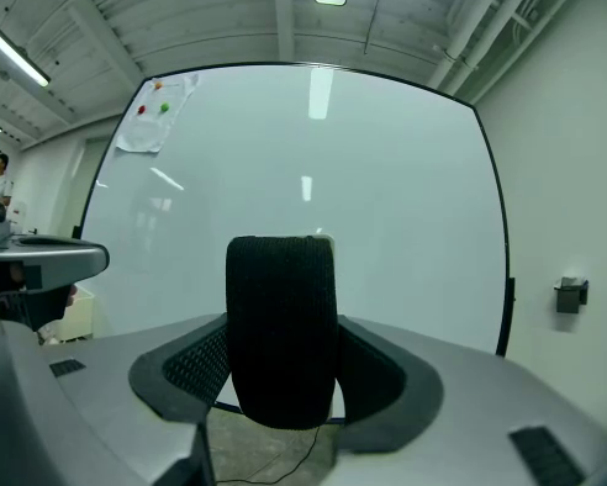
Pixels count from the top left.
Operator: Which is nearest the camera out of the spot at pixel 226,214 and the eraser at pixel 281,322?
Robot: The eraser at pixel 281,322
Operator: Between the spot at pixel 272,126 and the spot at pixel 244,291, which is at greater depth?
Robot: The spot at pixel 272,126
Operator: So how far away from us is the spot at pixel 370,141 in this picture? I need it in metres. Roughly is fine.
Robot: Around 0.37 m
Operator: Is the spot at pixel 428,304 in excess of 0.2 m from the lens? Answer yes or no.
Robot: Yes
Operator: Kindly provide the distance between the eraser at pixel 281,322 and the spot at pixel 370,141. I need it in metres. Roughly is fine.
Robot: Around 0.43 m
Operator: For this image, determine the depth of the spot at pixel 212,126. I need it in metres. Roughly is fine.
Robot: Around 0.36 m
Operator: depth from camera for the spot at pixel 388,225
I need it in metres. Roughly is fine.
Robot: Around 0.36 m
